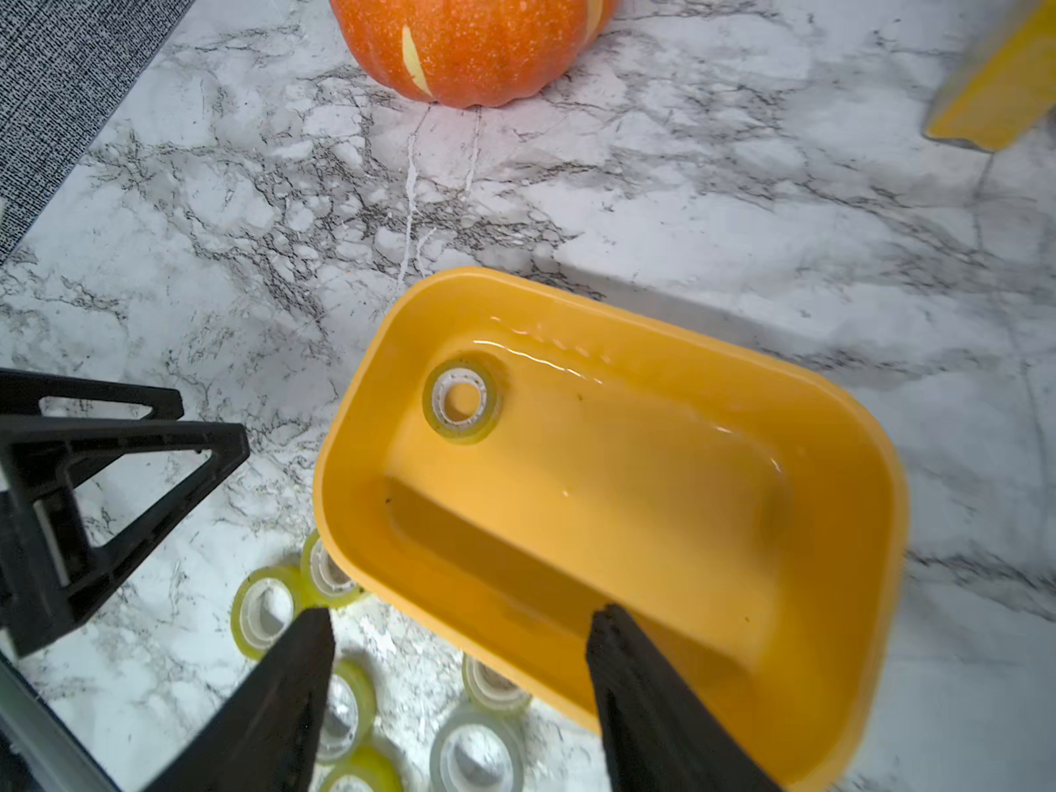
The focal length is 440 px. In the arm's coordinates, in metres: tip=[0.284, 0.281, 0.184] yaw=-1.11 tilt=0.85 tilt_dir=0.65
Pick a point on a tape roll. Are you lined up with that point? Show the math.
Tape roll: pixel (479, 754)
Going straight down, the gripper lands at: (528, 597)
Offset right in the image: about -0.030 m
Offset up in the image: about -0.073 m
Image right, in the arm's axes = (cos(yaw), sin(yaw)) = (cos(-1.11), sin(-1.11)) = (0.445, -0.896)
Image up, in the arm's axes = (-sin(yaw), cos(yaw)) = (0.896, 0.445)
Move = offset right * image right + offset up * image up = -0.030 * (0.445, -0.896) + (-0.073) * (0.896, 0.445) = (-0.079, -0.006) m
Goal = tip + move = (0.284, 0.281) + (-0.079, -0.006) = (0.205, 0.275) m
Distance to move = sqrt((-0.079)^2 + (-0.006)^2) = 0.079 m
Lined up (within 0.02 m)? 0.079 >= 0.02, so no
